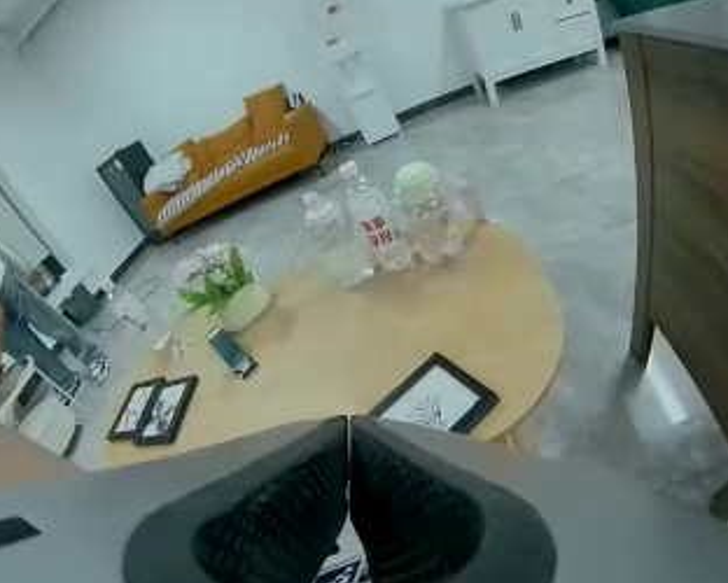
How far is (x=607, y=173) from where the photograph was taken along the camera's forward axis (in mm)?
1273

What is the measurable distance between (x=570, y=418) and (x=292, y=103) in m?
3.013

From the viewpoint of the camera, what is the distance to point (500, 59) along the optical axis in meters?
2.115

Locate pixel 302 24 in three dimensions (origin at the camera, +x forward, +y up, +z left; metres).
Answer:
(2.360, 2.169, 0.501)

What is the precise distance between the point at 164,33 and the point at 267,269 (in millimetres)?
2486

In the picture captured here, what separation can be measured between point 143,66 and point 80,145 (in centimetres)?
120.5

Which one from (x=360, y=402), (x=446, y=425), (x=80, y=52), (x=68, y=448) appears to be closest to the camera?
(x=446, y=425)

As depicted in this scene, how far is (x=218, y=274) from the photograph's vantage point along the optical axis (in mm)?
682

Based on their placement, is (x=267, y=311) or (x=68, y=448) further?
(x=68, y=448)

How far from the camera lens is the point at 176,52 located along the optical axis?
8.106 ft

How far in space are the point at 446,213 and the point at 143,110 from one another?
11.828ft

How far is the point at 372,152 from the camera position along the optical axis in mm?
2637

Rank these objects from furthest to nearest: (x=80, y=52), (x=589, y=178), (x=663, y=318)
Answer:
(x=80, y=52) → (x=589, y=178) → (x=663, y=318)

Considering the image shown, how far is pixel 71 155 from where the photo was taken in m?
2.828

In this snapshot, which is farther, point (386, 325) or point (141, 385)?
point (141, 385)

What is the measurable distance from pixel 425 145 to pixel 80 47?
3.464 metres

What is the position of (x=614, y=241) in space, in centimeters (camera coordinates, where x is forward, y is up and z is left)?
(103.3, 14.9, -84.2)

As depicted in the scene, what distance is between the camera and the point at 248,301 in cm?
75.1

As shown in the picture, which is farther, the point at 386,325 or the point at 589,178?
the point at 589,178

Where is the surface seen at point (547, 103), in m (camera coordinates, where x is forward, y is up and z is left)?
(1.981, 1.214, -1.230)

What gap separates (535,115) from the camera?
76.14 inches

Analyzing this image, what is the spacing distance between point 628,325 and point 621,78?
2.079m

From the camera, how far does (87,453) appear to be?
140.0cm
